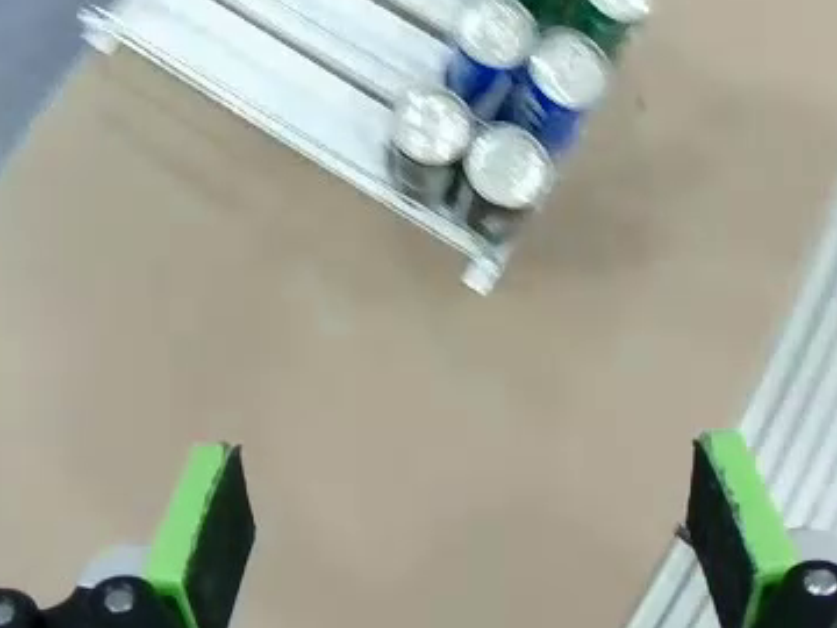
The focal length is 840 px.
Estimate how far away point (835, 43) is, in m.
0.72
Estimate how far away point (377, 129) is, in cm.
64.3
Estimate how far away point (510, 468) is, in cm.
59.3
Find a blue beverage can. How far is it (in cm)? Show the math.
Location: (496, 29)
Opposite edges: (455, 38), (517, 69)
Span in the image = √((517 − 455)² + (69 − 38)²) = 69 px
True span ≈ 4.4 cm
Depth = focal length × true span / span in the image = 840 × 4.4 / 69 = 53.6 cm
